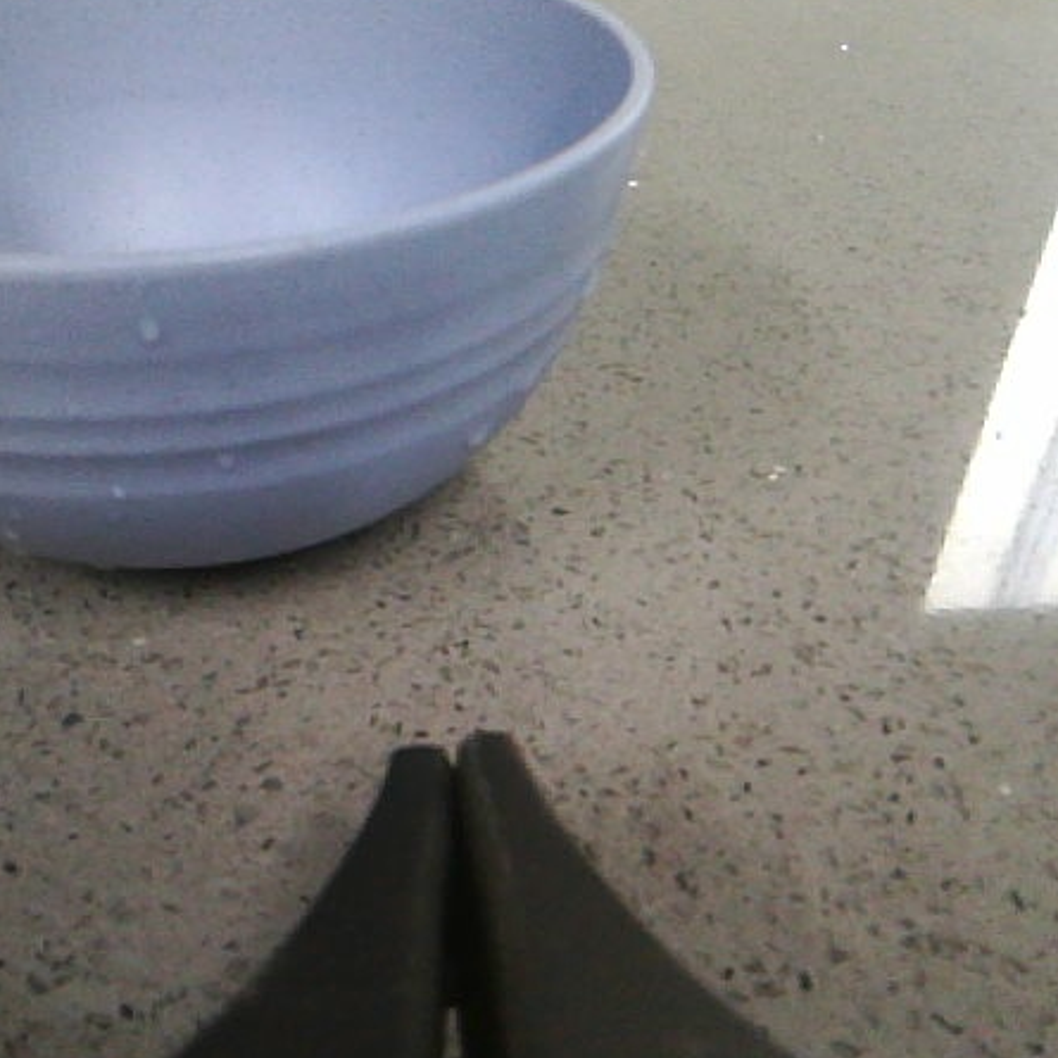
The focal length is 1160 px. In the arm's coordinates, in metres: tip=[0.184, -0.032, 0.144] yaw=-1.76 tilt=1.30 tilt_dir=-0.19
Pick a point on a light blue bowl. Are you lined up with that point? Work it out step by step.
Light blue bowl: pixel (146, 262)
Spot straight below the gripper: (467, 1004)
Error right in the picture ~ -0.033 m
Error up in the picture ~ 0.038 m
Picture right, in the arm's axes = (cos(yaw), sin(yaw)) = (cos(-1.76), sin(-1.76)) = (-0.188, -0.982)
Picture up, in the arm's axes = (-sin(yaw), cos(yaw)) = (0.982, -0.188)
Move = error right * picture right + error up * picture up = -0.033 * (-0.188, -0.982) + 0.038 * (0.982, -0.188) = (0.044, 0.025) m
Target = tip + move = (0.184, -0.032) + (0.044, 0.025) = (0.228, -0.007) m
Distance to move = sqrt(0.044**2 + 0.025**2) = 0.051 m
Lined up (within 0.02 m)? 0.051 >= 0.02, so no
